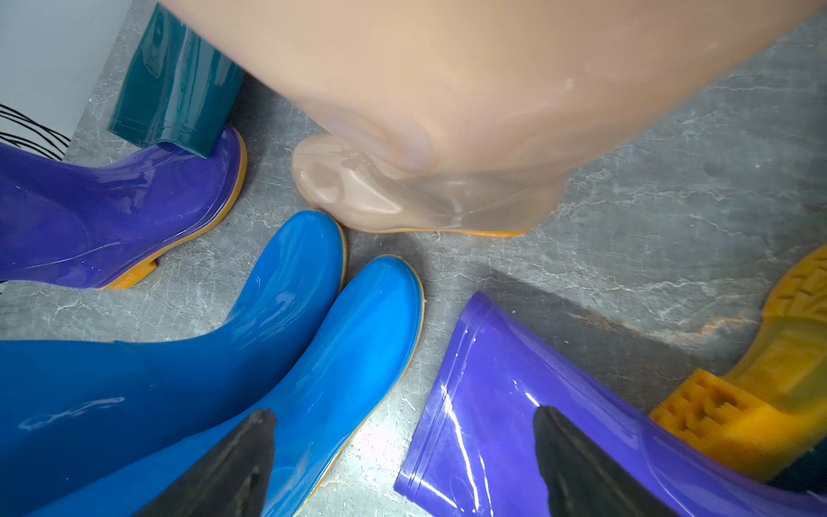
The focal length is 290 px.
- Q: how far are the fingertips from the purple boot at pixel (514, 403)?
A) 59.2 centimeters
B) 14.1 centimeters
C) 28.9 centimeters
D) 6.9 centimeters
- B) 14.1 centimeters
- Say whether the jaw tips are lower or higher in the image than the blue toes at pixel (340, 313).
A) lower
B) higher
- A) lower
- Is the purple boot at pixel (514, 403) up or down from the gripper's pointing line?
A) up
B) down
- B) down
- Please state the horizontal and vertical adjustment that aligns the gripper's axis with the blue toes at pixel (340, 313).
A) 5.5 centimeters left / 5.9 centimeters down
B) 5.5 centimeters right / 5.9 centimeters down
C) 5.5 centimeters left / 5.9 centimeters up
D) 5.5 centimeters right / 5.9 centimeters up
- A) 5.5 centimeters left / 5.9 centimeters down
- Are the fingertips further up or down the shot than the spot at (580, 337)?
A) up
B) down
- B) down
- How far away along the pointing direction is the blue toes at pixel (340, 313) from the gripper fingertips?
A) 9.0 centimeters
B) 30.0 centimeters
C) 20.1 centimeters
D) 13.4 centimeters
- D) 13.4 centimeters
